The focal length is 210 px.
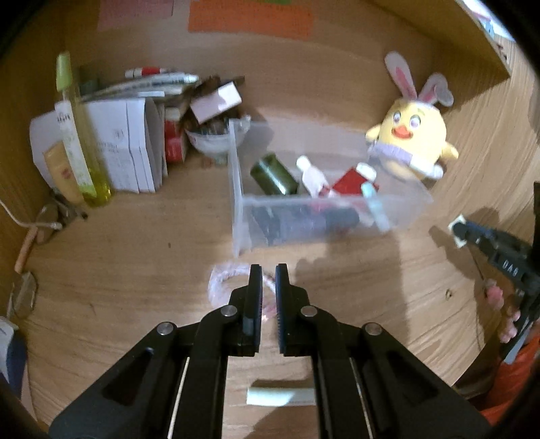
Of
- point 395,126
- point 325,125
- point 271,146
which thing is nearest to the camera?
point 271,146

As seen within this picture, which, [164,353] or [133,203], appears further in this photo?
[133,203]

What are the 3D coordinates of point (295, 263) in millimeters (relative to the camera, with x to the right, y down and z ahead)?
(27, 47, 213)

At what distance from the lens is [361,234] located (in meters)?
0.24

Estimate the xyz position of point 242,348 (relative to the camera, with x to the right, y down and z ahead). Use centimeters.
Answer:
(-1.0, 4.7, 6.5)

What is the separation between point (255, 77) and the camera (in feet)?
0.99

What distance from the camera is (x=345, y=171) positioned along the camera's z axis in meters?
0.36

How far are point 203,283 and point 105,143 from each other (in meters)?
0.21

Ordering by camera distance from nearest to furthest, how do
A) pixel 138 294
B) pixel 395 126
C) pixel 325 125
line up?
1. pixel 138 294
2. pixel 395 126
3. pixel 325 125

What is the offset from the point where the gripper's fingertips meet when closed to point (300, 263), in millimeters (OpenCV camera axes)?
(33, 13, 84)

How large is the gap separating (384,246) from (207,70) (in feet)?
1.27

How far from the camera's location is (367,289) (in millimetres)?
200

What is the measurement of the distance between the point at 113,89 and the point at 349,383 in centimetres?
34.6

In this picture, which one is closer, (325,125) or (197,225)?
(197,225)

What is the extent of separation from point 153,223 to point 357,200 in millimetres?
226

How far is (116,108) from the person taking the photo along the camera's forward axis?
0.521 ft

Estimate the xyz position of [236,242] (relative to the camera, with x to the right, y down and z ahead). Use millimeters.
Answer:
(-32, 23, 197)

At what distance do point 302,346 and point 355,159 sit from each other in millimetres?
347

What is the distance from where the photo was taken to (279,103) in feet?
1.14

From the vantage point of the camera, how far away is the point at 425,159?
0.29 meters

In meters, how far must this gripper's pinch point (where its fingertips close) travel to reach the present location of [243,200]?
0.06

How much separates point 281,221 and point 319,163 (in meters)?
0.19

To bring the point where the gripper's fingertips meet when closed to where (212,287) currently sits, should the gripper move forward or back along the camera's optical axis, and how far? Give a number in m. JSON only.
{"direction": "forward", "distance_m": 0.049}

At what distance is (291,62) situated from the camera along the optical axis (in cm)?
29.0

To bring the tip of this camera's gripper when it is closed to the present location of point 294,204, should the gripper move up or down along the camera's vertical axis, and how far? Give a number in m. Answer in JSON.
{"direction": "up", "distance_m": 0.047}

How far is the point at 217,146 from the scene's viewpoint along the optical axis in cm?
28.8
